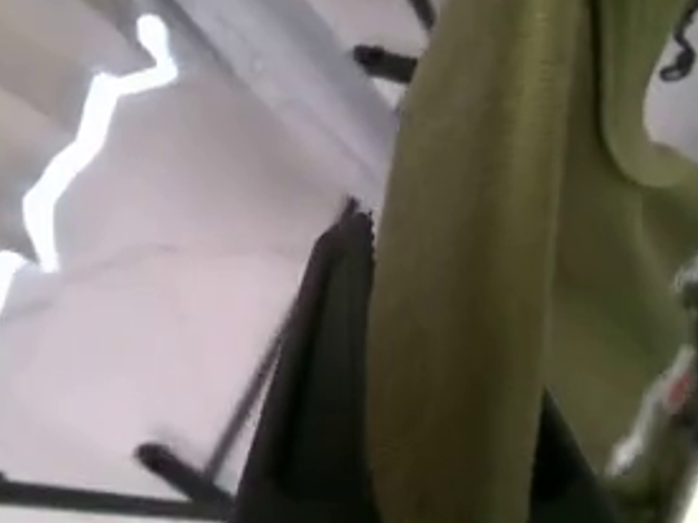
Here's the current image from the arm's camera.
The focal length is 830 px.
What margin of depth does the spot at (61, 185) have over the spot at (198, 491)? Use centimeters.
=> 33 centimetres, approximately.
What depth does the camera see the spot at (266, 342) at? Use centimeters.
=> I'd say 125 centimetres.
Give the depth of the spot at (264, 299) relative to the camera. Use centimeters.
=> About 128 centimetres from the camera.
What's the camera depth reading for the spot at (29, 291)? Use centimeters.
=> Roughly 147 centimetres.
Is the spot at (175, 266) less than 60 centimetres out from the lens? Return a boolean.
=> False
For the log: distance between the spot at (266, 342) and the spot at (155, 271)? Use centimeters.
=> They're about 26 centimetres apart.
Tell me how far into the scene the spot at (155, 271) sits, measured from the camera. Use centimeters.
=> It's about 138 centimetres away.
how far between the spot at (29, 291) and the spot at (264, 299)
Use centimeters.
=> ~49 centimetres
